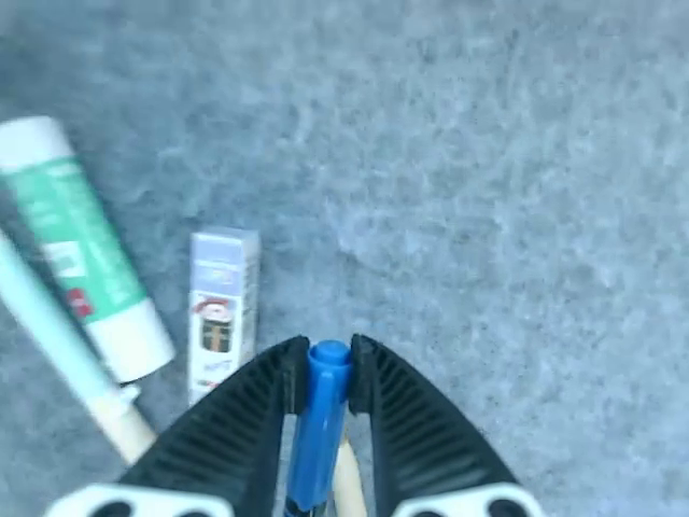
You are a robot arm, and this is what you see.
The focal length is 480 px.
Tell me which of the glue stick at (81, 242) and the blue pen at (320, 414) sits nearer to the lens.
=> The nearer one is the blue pen.
